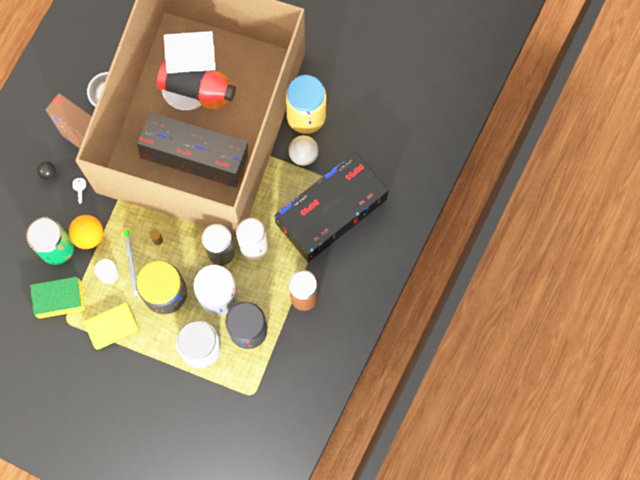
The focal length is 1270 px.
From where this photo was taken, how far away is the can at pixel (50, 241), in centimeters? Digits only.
233
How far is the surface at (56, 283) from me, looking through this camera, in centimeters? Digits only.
239
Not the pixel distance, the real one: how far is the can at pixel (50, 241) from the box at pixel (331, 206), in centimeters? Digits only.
53
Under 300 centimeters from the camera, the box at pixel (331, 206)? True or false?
True.
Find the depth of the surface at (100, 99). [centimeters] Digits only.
228
